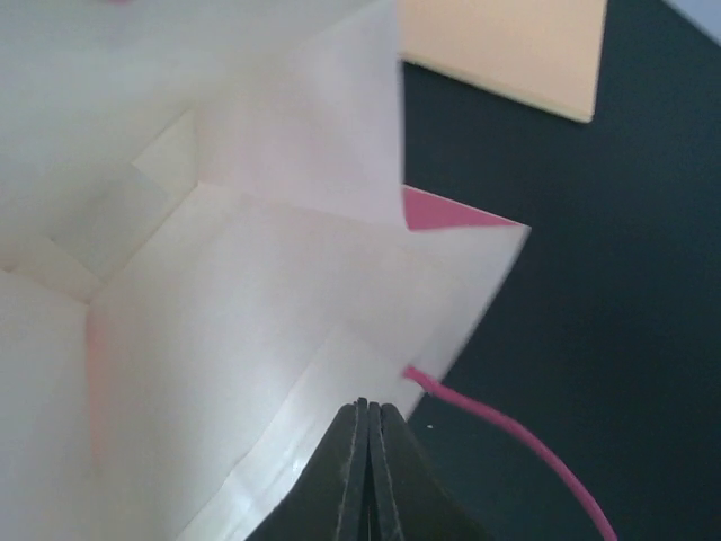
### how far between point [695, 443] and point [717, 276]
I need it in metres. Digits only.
0.142

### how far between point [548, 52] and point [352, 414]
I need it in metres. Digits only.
0.416

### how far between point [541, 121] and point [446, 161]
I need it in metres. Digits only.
0.100

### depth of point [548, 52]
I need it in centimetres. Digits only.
39.0

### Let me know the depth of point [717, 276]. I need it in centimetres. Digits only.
37.3

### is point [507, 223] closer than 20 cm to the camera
No.

